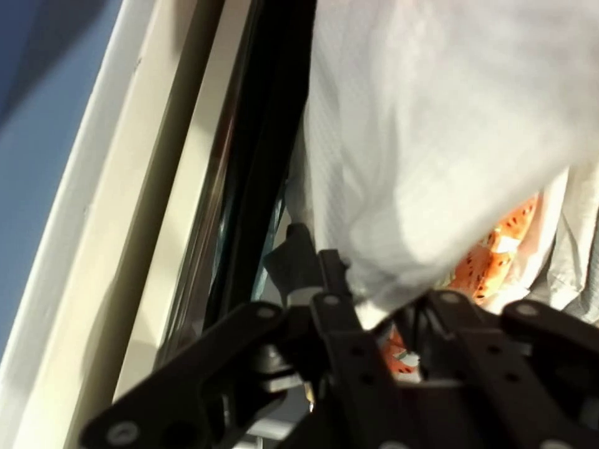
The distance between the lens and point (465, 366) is 3.7 in.
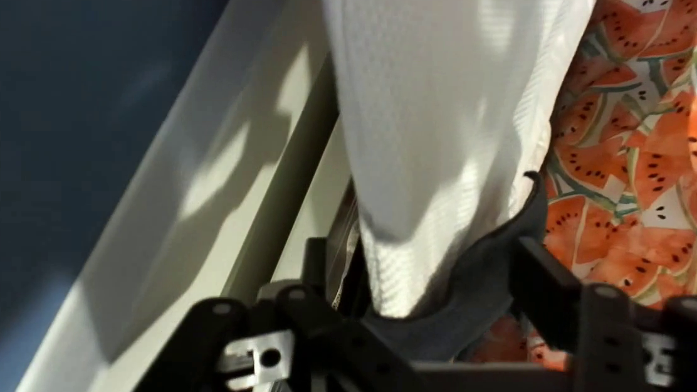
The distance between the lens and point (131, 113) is 3.9 in.
